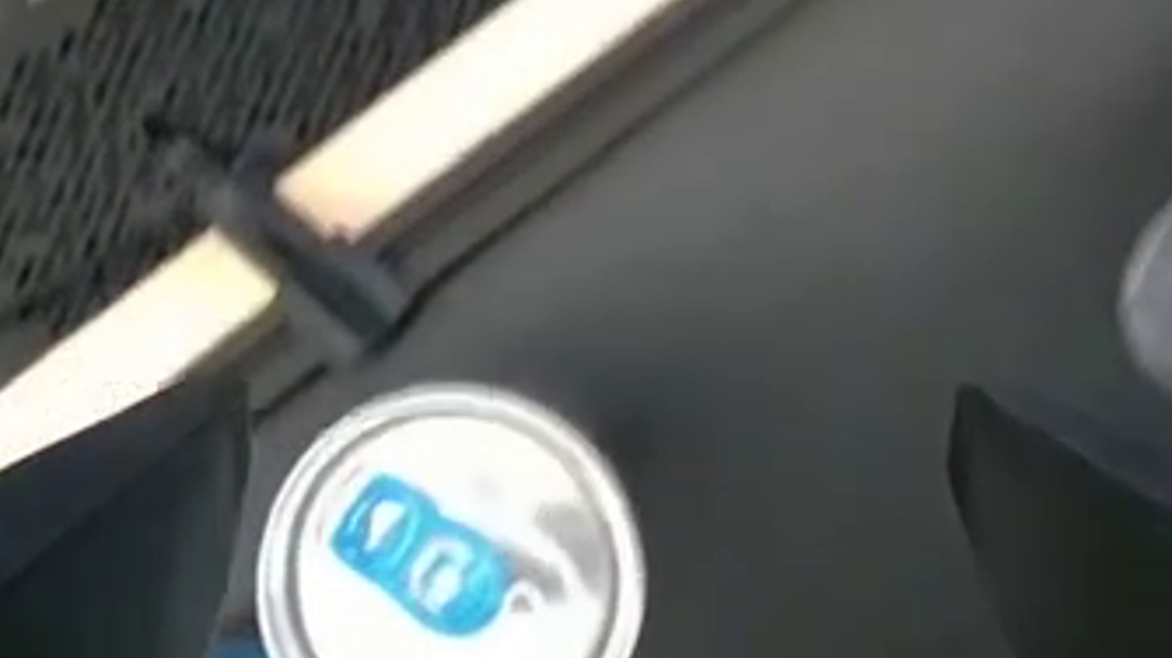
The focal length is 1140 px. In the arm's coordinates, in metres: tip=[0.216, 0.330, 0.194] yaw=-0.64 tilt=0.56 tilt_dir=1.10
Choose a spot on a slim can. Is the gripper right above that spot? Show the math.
Slim can: pixel (442, 568)
Going straight down, the gripper lands at: (615, 445)
Error right in the image: about -0.024 m
Error up in the image: about -0.017 m
Image right, in the arm's axes = (cos(yaw), sin(yaw)) = (cos(-0.64), sin(-0.64)) = (0.802, -0.597)
Image up, in the arm's axes = (-sin(yaw), cos(yaw)) = (0.597, 0.802)
Move = error right * image right + error up * image up = -0.024 * (0.802, -0.597) + (-0.017) * (0.597, 0.802) = (-0.029, 0.001) m
Goal = tip + move = (0.216, 0.330) + (-0.029, 0.001) = (0.187, 0.331) m
Distance to move = sqrt((-0.029)^2 + 0.001^2) = 0.029 m
Lined up (within 0.02 m)? 0.029 >= 0.02, so no
